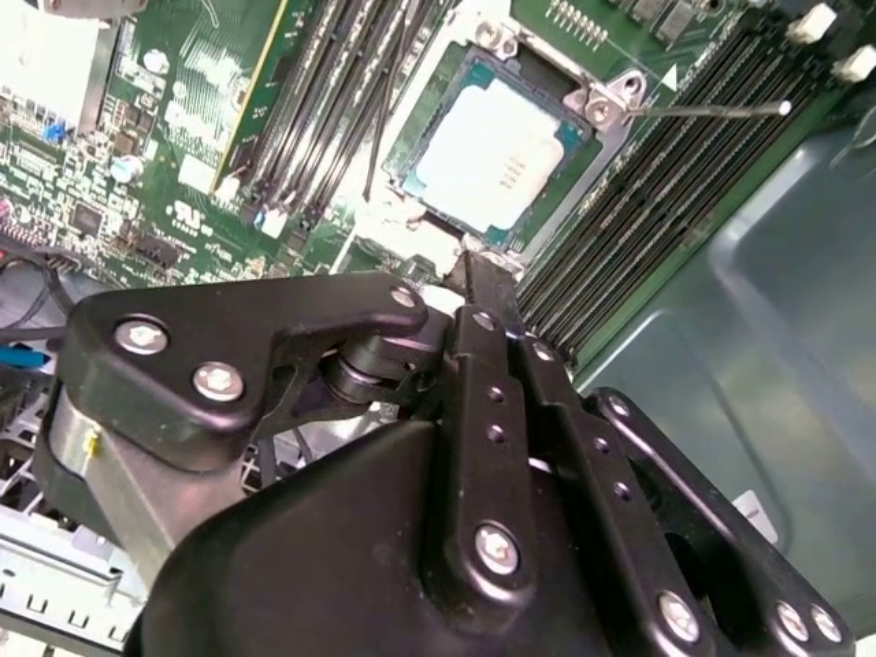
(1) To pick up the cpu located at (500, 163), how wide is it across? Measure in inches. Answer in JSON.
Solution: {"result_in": 1.8}
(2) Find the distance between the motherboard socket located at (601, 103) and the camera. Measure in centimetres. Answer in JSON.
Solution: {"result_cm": 18.6}
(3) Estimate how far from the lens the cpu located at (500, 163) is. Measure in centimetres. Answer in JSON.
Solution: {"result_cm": 19.8}
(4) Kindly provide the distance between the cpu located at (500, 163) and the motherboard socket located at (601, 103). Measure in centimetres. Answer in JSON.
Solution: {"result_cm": 4.0}
